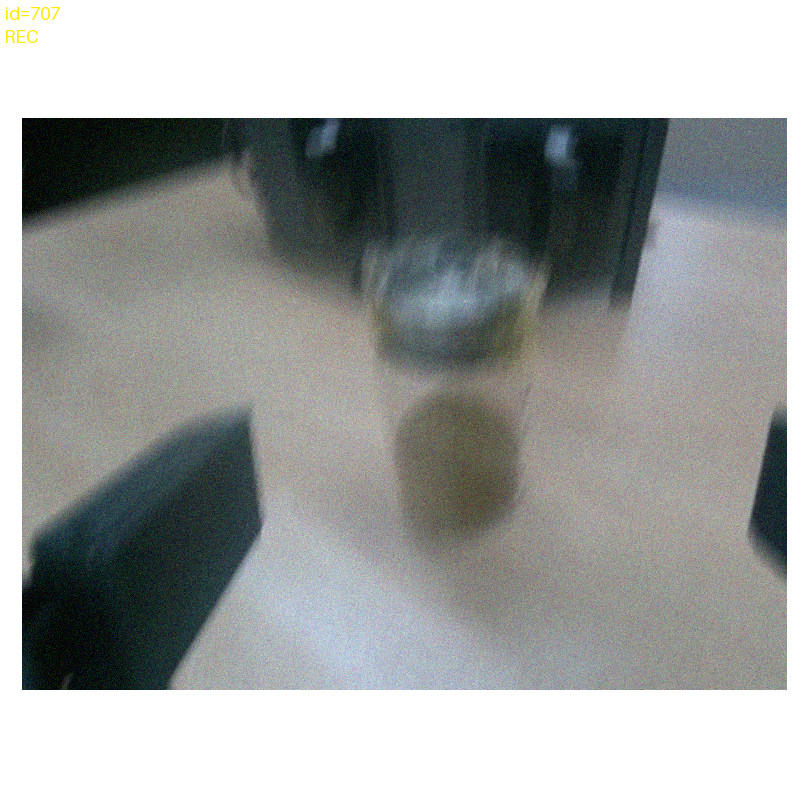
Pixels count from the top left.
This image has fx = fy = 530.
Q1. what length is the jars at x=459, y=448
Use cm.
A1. 12.3 cm

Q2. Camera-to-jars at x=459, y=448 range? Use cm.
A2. 21.1 cm

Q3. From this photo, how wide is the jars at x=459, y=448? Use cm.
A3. 5.8 cm

